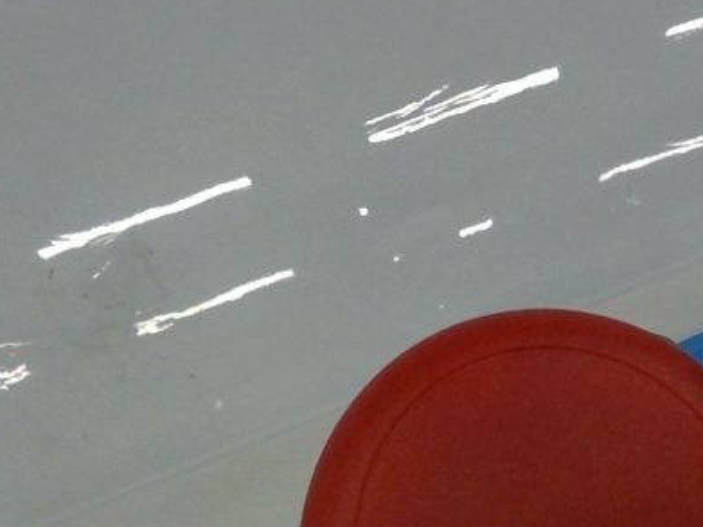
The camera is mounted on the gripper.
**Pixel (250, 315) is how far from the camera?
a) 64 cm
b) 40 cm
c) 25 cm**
a

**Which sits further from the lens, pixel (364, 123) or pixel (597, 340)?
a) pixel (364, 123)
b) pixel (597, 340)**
a

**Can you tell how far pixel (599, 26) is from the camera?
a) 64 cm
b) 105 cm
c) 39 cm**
a

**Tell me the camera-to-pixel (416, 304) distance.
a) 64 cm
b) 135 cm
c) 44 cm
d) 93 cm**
a

